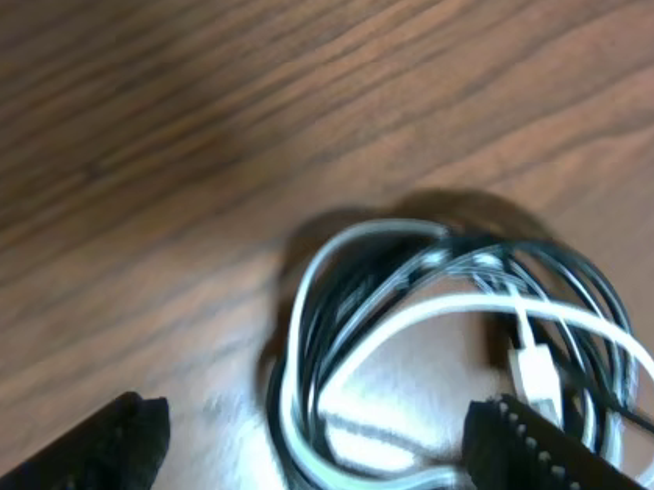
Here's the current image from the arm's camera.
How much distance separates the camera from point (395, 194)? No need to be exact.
172 millimeters
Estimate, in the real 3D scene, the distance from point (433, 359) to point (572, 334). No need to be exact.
46 millimeters
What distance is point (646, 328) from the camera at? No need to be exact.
203 millimeters
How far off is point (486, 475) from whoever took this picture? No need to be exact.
95 millimeters
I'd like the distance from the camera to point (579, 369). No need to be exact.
168 millimeters
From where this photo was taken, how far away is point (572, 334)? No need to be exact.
167 millimeters
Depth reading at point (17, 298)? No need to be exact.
145 millimeters
